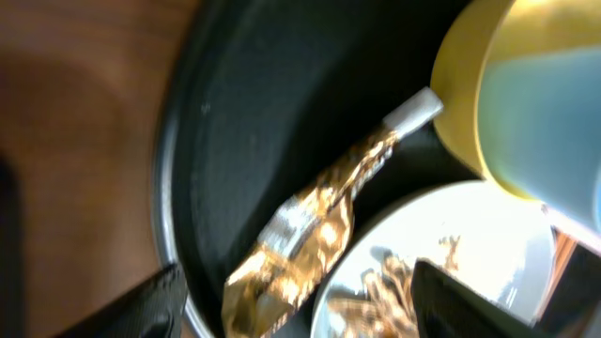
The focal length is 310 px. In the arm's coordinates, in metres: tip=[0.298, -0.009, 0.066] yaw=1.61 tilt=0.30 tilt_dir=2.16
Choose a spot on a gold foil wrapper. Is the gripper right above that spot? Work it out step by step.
Gold foil wrapper: pixel (324, 230)
Where the gripper would land: (264, 193)
Offset right in the image: about 0.026 m
Offset up in the image: about -0.012 m
Image right, in the arm's axes = (cos(yaw), sin(yaw)) = (cos(1.61), sin(1.61)) = (-0.039, 0.999)
Image up, in the arm's axes = (-sin(yaw), cos(yaw)) = (-0.999, -0.039)
Move = offset right * image right + offset up * image up = 0.026 * (-0.039, 0.999) + (-0.012) * (-0.999, -0.039) = (0.011, 0.026) m
Goal = tip + move = (0.298, -0.009) + (0.011, 0.026) = (0.309, 0.017) m
Length of the move = sqrt(0.011^2 + 0.026^2) = 0.028 m
Lined up (within 0.02 m)? 0.028 >= 0.02, so no
